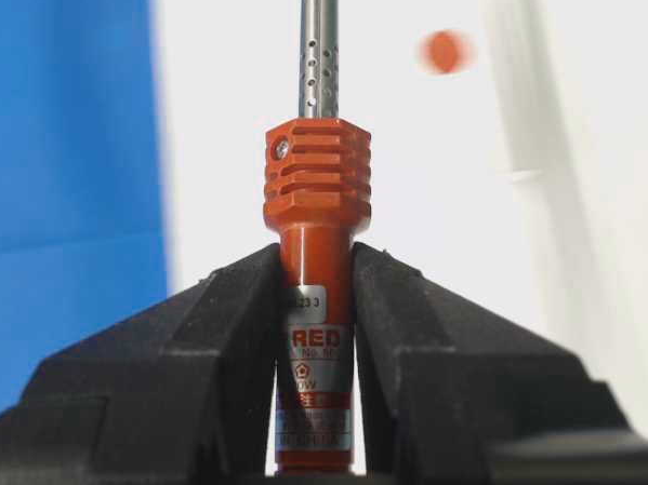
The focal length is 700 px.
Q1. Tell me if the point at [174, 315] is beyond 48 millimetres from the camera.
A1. yes

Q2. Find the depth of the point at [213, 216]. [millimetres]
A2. around 276 millimetres

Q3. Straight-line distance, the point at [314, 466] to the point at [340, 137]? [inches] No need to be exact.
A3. around 3 inches

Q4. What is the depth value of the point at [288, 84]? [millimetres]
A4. around 281 millimetres

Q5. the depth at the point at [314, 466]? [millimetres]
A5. around 138 millimetres

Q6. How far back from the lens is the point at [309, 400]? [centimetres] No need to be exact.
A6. around 14 centimetres

